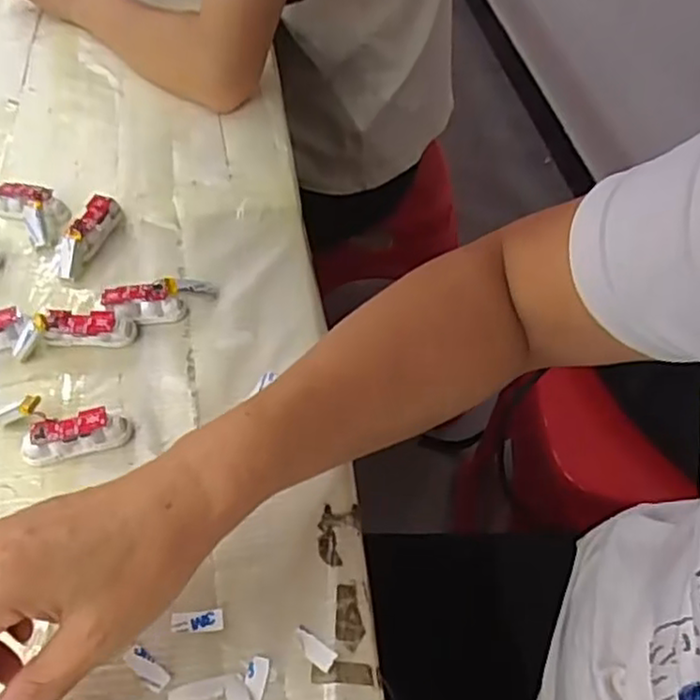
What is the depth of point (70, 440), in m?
0.406
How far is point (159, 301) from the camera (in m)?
0.469
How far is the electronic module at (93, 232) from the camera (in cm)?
52.2
